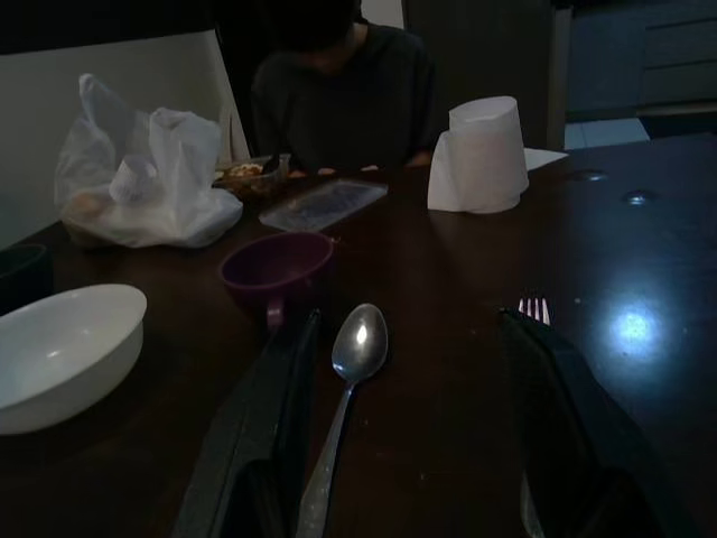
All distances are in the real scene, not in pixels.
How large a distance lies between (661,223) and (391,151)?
64.1 cm

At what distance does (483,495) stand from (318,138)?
0.886 meters

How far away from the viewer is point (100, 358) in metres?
0.310

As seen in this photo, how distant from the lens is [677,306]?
32.8 cm

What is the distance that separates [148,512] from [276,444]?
23.9 centimetres

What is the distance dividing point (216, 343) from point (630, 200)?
455mm

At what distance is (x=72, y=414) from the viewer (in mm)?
319

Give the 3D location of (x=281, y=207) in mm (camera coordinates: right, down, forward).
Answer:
(-110, -84, 665)

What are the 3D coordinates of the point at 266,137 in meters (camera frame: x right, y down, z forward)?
(-0.212, -0.299, 1.061)

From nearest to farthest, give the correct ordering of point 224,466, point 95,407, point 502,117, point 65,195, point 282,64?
1. point 224,466
2. point 95,407
3. point 502,117
4. point 65,195
5. point 282,64

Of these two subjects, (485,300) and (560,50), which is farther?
(560,50)

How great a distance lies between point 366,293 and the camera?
1.377 ft

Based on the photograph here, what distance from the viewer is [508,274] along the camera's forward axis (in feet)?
1.341

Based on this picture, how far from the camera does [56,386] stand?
0.956 ft

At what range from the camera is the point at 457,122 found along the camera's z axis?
20.11 inches

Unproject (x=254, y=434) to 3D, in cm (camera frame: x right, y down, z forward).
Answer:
(-1.6, 2.6, 6.9)

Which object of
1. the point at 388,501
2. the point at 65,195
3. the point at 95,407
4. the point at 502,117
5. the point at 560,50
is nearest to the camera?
the point at 388,501

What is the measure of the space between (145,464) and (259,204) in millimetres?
468

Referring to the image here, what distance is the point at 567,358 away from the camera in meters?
0.082

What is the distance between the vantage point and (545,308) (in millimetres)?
353

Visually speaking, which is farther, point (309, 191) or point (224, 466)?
point (309, 191)

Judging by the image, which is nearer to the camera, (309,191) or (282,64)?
(309,191)

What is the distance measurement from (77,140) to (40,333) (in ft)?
1.132
